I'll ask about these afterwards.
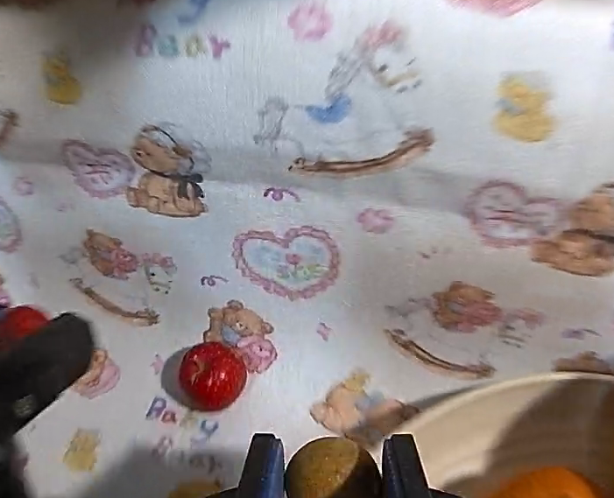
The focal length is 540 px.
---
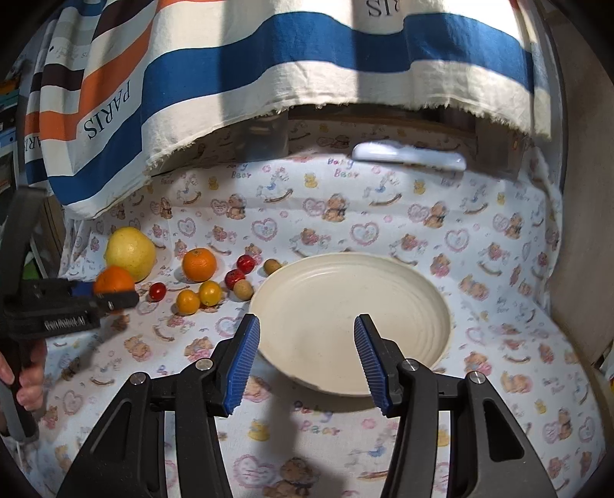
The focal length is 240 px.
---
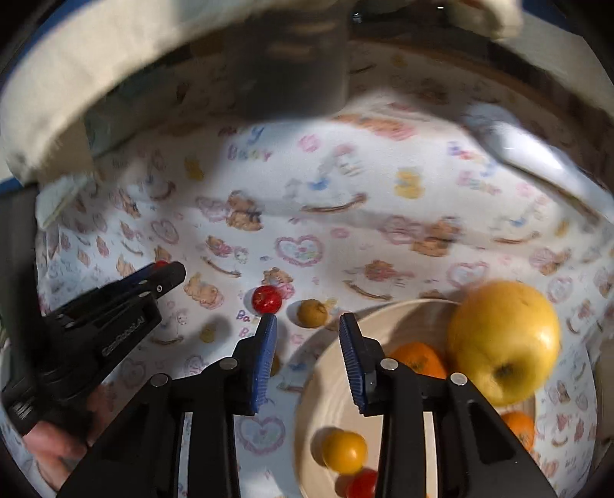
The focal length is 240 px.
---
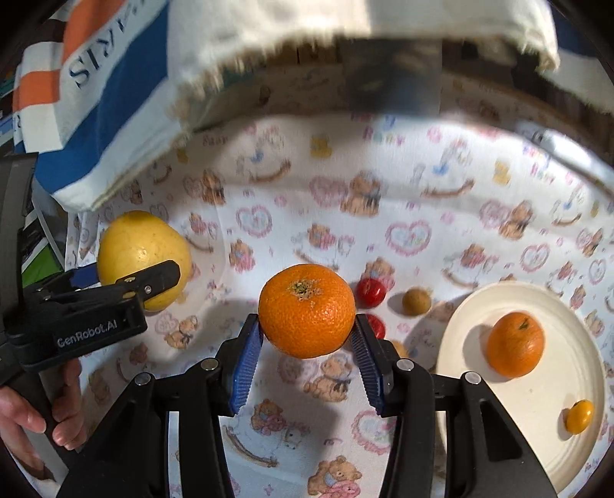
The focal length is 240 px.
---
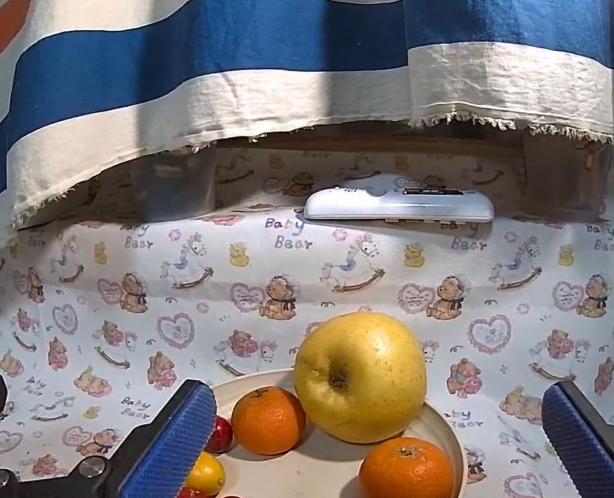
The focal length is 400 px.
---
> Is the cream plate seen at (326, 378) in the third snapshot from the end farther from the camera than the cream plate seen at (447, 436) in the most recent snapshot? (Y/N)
N.
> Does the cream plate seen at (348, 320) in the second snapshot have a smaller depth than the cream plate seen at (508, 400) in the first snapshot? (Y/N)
N.
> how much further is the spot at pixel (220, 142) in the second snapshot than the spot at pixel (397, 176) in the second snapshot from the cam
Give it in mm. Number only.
126
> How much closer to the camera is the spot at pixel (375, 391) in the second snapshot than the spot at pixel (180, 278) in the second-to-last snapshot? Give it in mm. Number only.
89
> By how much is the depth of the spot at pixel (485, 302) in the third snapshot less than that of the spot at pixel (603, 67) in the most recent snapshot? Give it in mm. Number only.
77
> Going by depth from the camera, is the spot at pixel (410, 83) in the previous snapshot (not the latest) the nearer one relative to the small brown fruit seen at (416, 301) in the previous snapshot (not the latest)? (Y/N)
Y.
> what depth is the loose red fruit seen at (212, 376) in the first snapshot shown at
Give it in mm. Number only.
188
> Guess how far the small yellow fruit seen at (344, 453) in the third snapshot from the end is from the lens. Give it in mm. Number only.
100
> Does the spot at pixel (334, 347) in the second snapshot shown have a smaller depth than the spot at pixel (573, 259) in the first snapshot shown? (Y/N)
N.
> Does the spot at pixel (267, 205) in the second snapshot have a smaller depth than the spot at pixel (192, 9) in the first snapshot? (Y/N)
N.
